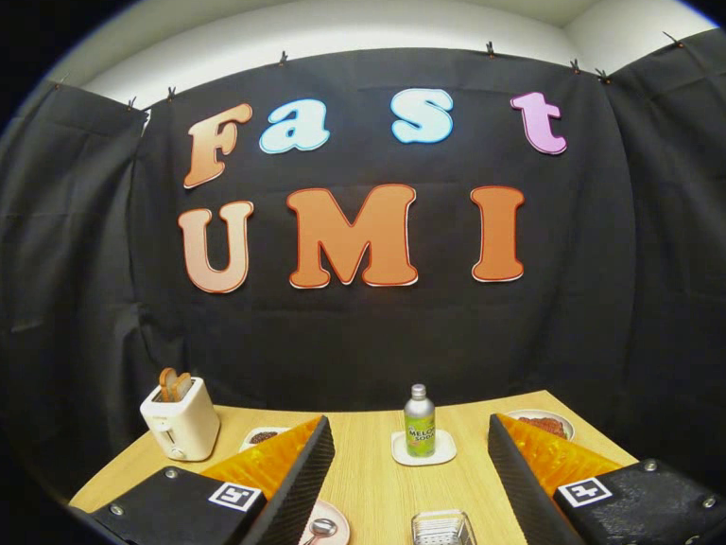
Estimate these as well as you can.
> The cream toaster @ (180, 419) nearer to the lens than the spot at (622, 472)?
no
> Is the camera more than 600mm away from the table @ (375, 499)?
no
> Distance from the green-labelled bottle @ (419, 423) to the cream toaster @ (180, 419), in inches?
It comes to 18.7in.
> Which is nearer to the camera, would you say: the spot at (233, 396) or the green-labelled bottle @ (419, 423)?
The green-labelled bottle @ (419, 423) is closer.
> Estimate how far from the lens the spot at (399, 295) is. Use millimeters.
About 814mm.
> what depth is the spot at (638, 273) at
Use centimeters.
70.8cm or so.
